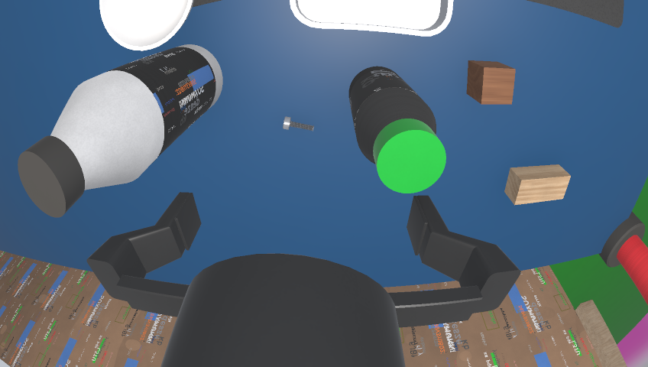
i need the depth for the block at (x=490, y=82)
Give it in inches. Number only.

6.8

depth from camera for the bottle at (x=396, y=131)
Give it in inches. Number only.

4.5

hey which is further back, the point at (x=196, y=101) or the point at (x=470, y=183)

point at (x=470, y=183)

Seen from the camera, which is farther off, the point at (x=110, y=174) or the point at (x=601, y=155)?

point at (x=601, y=155)

